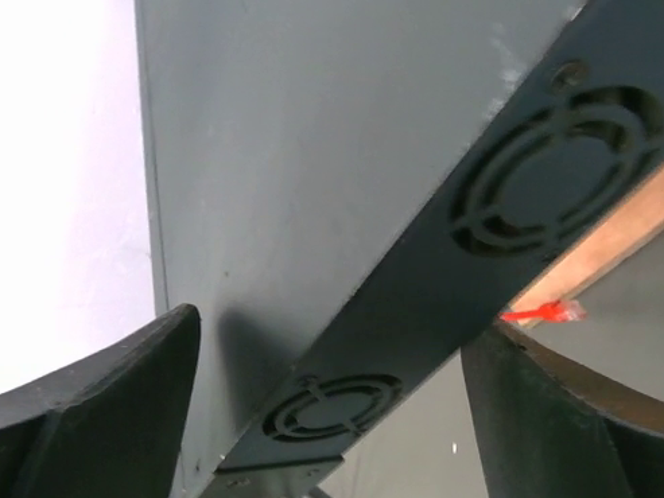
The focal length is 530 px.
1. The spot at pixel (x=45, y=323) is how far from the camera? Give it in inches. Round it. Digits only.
33
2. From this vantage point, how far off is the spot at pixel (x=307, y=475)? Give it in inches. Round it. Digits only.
7
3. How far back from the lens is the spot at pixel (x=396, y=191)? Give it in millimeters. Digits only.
86
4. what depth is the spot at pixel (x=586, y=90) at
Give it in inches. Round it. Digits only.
3
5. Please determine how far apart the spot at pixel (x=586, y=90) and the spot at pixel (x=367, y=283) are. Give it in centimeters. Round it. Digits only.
5
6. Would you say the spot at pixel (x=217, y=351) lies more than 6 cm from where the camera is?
Yes
